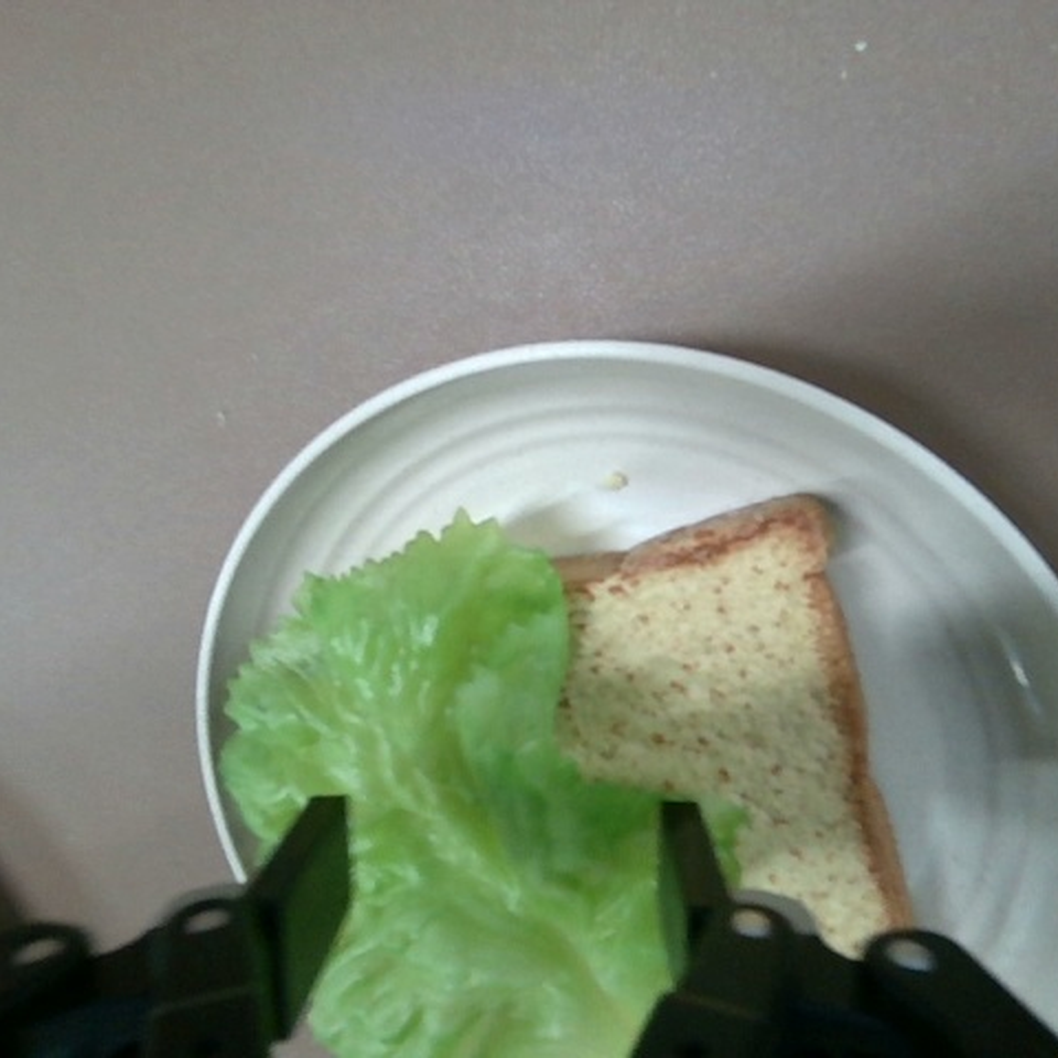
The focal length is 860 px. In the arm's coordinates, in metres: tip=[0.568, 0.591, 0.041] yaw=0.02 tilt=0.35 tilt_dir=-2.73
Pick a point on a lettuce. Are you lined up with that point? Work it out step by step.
Lettuce: pixel (452, 748)
Where the gripper would land: (509, 842)
Gap right in the image ≈ -0.014 m
Gap up in the image ≈ 0.015 m
Image right, in the arm's axes = (cos(yaw), sin(yaw)) = (cos(0.02), sin(0.02)) = (1.000, 0.020)
Image up, in the arm's axes = (-sin(yaw), cos(yaw)) = (-0.020, 1.000)
Move = gap right × image right + gap up × image up = -0.014 × (1.000, 0.020) + 0.015 × (-0.020, 1.000) = (-0.014, 0.015) m
New position = tip + move = (0.568, 0.591) + (-0.014, 0.015) = (0.554, 0.606) m
Length of the move = √((-0.014)² + 0.015²) = 0.021 m
Lined up (within 0.02 m)? 0.021 ≥ 0.02, so no
